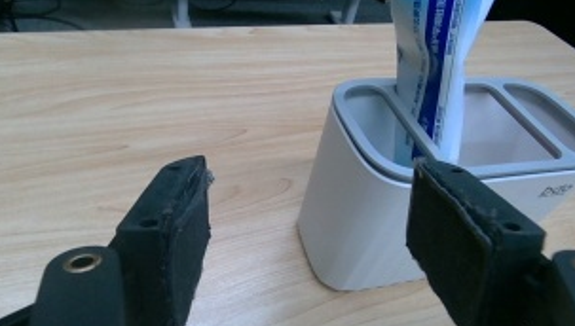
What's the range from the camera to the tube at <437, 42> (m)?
0.187 m
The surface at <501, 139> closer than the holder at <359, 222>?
no
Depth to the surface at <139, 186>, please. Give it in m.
0.292 m
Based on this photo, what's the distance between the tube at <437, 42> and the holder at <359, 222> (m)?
0.093 m
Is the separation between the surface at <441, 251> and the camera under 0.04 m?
no
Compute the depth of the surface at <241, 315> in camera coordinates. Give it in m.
0.242 m
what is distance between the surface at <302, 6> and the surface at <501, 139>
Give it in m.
1.871 m
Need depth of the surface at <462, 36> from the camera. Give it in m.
0.181 m
